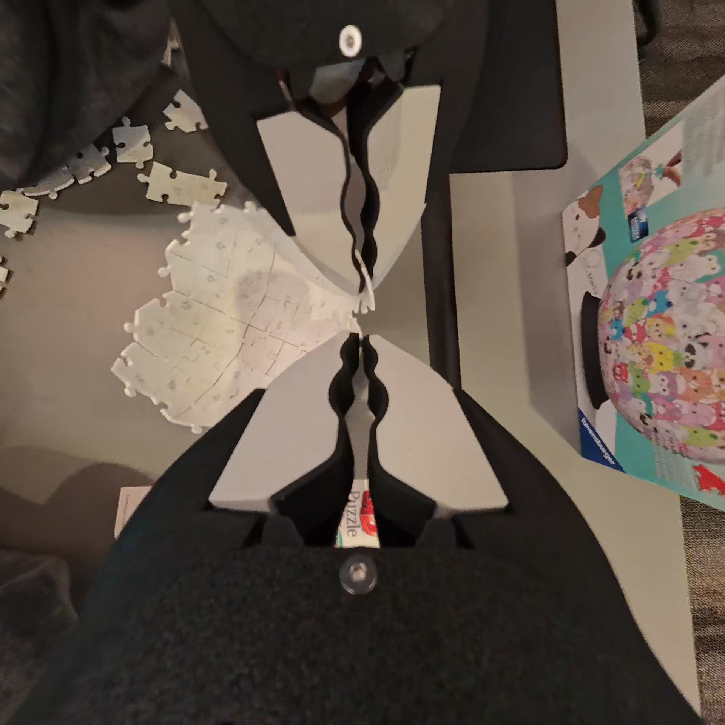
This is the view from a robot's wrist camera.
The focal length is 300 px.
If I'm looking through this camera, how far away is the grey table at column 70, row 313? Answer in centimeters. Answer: It's about 23.1 centimeters away.
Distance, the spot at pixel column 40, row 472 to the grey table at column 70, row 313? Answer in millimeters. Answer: Just about 120 millimeters.
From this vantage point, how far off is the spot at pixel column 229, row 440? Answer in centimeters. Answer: Roughly 7.6 centimeters.
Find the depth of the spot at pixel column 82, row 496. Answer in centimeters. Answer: Around 22.5 centimeters.
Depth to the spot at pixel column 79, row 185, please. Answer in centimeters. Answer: 23.6 centimeters or so.
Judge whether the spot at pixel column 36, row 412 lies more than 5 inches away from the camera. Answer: yes
